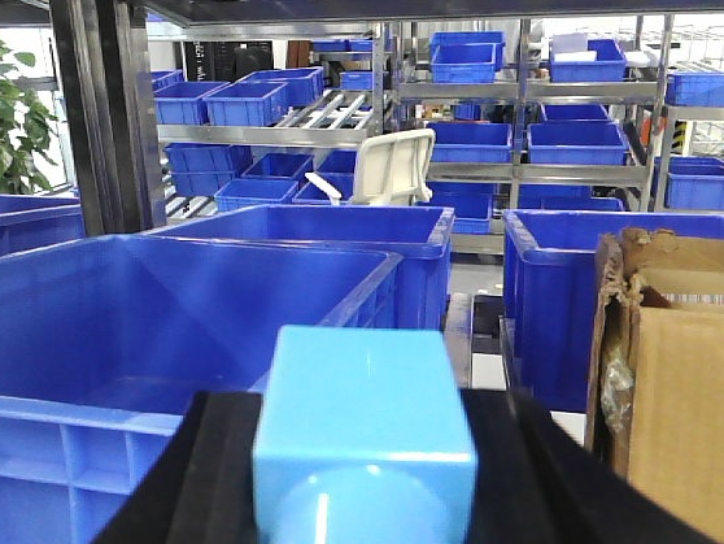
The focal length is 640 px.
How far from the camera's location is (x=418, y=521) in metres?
0.083

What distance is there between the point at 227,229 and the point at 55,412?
2.445 ft

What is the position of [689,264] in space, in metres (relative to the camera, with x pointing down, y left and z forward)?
(-0.007, -0.286, 0.562)

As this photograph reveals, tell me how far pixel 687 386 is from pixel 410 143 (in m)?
2.105

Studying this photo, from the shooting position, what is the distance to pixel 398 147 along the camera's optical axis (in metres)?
2.326

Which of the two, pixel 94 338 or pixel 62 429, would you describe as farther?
pixel 94 338

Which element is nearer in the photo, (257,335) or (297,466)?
(297,466)

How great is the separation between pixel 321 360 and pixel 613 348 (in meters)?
0.265

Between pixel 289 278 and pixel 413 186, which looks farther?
pixel 413 186

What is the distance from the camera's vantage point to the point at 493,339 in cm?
108.4

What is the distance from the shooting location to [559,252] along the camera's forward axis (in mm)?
633

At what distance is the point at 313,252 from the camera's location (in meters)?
0.639

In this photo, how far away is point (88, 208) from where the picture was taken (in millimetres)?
911

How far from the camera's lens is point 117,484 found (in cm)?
24.1

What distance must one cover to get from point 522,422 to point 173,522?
2.17 inches

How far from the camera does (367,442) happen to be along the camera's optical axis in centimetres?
9.0

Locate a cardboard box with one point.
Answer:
(694, 387)

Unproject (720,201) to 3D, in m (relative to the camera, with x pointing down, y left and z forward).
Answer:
(-0.301, -1.532, 2.751)
